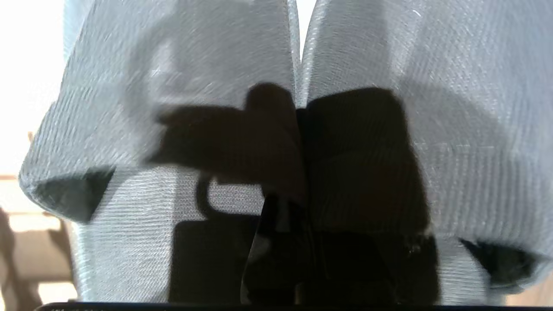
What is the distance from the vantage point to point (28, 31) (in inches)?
13.53

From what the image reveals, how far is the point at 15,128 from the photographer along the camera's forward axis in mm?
377

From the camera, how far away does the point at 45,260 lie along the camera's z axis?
43.7 centimetres

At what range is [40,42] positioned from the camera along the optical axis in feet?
1.140

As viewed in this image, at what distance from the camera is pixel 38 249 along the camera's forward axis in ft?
1.416

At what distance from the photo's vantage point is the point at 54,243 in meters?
0.429
